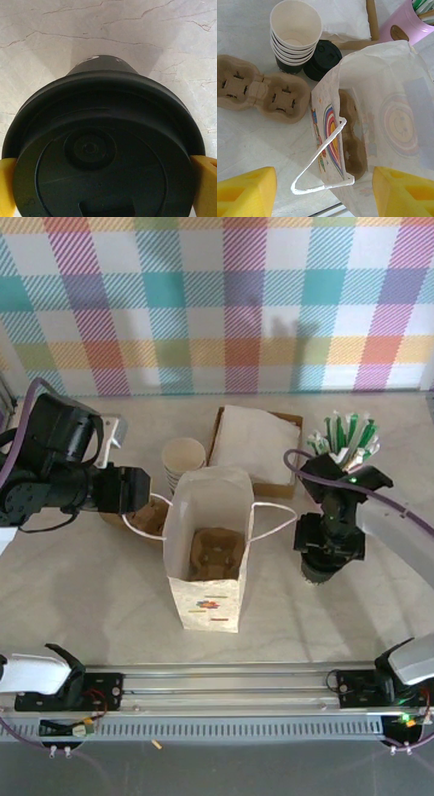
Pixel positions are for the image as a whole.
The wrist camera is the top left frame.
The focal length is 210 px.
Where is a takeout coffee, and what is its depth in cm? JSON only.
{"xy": [102, 143], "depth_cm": 7.6}
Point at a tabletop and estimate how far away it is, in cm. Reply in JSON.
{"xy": [187, 25], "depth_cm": 17.5}
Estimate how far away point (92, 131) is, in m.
0.075
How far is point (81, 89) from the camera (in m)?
0.080
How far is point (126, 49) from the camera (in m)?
0.183
